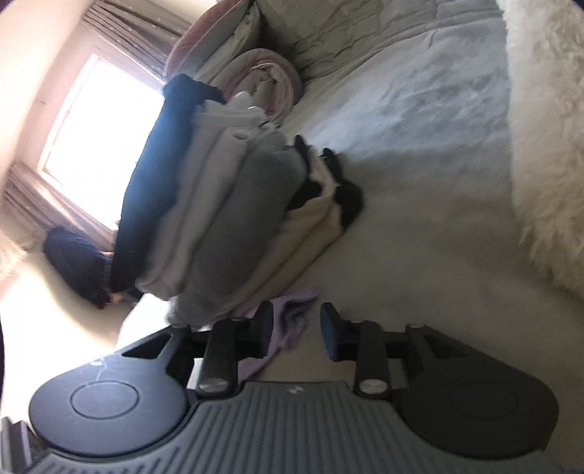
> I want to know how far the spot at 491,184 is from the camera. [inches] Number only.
4.4
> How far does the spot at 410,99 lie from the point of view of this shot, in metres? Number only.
0.211
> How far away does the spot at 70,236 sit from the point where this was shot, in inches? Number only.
79.0
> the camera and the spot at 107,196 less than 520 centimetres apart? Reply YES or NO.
YES
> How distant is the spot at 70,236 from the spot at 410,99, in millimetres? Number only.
2932
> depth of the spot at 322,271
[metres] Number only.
0.206
